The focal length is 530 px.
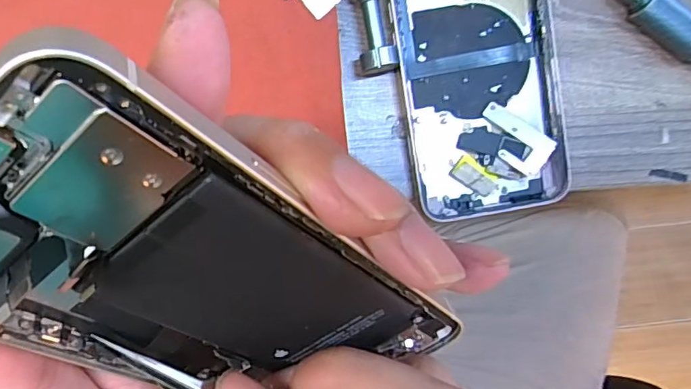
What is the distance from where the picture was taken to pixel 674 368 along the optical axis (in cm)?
122.1

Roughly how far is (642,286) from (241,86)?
1261 mm

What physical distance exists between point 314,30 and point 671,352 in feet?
4.079

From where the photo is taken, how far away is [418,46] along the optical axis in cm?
27.0

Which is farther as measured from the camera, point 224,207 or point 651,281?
point 651,281

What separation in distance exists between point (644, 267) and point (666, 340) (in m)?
0.149

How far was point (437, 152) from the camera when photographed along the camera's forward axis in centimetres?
27.5

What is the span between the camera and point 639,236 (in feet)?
4.108

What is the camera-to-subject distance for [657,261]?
1239 mm

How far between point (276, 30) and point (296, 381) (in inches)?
5.61

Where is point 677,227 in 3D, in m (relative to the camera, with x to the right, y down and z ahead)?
(0.615, 0.069, 1.175)

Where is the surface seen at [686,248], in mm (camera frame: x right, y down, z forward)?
(636, 109, 1182)

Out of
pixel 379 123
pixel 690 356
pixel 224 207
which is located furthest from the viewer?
pixel 690 356

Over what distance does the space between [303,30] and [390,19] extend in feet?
0.187

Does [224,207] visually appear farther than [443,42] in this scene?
No

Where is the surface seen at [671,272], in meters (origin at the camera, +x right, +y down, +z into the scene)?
(0.632, 0.162, 1.223)

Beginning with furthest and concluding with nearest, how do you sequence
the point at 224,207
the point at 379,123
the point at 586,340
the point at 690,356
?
the point at 690,356 > the point at 586,340 > the point at 379,123 > the point at 224,207

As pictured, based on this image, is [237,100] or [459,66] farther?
[459,66]

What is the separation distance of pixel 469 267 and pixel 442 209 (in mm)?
139

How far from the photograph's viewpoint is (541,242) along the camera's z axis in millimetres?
492

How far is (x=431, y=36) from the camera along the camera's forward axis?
0.891 feet

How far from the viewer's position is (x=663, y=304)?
4.072 ft

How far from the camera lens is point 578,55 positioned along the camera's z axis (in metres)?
0.290
